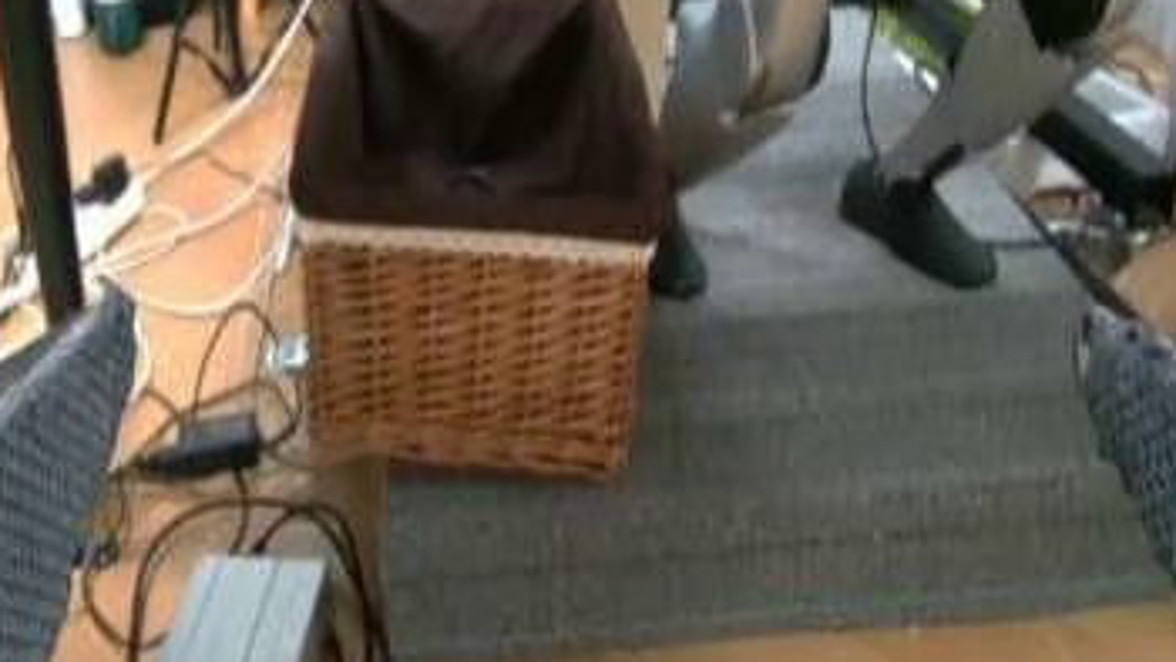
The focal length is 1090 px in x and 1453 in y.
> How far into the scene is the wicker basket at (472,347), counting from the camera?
37.7 inches
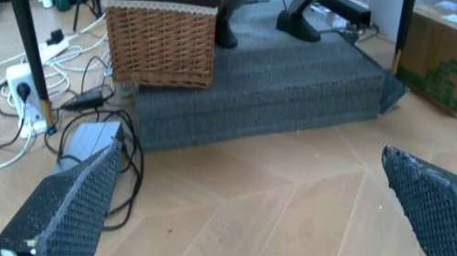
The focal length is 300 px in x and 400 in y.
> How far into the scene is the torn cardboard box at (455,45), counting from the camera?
37.3 inches
